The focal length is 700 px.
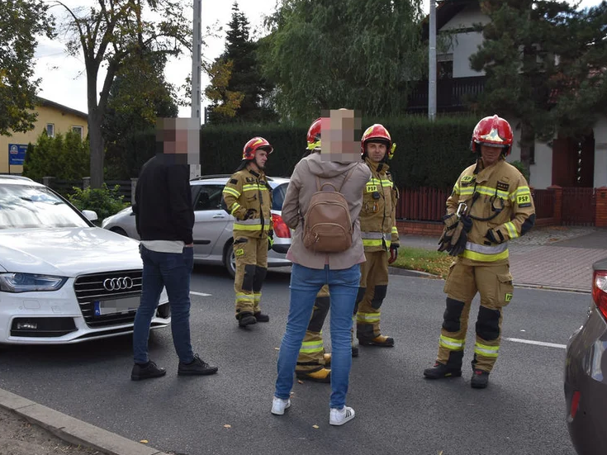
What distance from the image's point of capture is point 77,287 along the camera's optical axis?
5.54 m

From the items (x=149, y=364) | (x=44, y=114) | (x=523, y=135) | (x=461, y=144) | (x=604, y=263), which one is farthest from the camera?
(x=44, y=114)

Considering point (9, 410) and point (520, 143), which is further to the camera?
point (520, 143)

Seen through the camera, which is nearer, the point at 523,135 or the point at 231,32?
the point at 523,135

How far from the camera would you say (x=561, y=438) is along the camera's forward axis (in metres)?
4.26

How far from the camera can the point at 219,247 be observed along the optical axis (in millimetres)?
10460

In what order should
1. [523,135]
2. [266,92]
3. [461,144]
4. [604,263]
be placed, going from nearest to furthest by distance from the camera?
[604,263] < [461,144] < [523,135] < [266,92]

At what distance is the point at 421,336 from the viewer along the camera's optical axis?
6.95m

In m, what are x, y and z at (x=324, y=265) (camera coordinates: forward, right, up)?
(4.20, 0.12, -0.23)

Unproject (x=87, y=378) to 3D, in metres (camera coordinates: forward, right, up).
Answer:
(5.34, -1.65, -1.16)

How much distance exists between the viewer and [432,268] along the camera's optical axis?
12.2m

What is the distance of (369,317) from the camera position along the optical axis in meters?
6.36

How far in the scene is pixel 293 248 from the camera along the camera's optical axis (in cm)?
428

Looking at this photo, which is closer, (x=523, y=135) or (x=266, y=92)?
(x=523, y=135)

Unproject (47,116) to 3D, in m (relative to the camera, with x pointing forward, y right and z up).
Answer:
(51.72, -19.16, 8.34)

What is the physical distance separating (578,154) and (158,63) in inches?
634

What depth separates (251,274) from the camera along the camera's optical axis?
23.5 ft

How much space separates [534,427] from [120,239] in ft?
13.5

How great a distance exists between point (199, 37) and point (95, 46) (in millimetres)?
7992

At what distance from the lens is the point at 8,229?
6.43 meters

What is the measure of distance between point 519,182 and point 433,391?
1632 millimetres

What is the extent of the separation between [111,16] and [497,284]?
2193cm

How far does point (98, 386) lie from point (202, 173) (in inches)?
755
